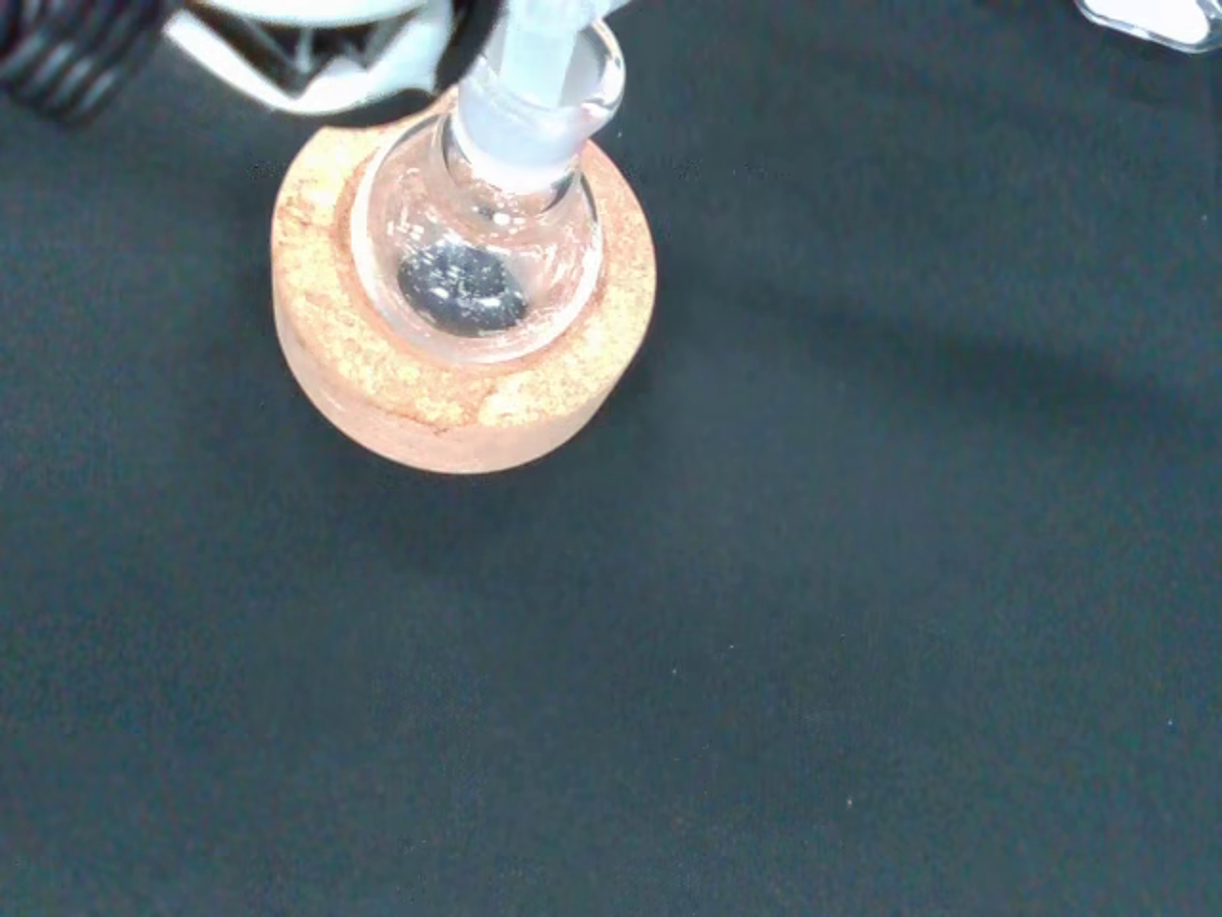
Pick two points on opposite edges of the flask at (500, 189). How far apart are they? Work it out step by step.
Actual size ≈ 4.5 cm
Edges: (367, 173), (594, 201)
Size in the image = sqrt((594 - 367)^2 + (201 - 173)^2) = 229 px
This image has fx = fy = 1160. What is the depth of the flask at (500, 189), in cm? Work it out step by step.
Distance = focal length * actual size / size in the image = 1160 * 4.5 / 229 = 22.8 cm
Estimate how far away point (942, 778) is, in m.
0.264
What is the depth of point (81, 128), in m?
0.254
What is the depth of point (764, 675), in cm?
26.0
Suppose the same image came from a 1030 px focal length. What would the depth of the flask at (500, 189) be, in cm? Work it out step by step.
Distance = focal length * actual size / size in the image = 1030 * 4.5 / 229 = 20.2 cm
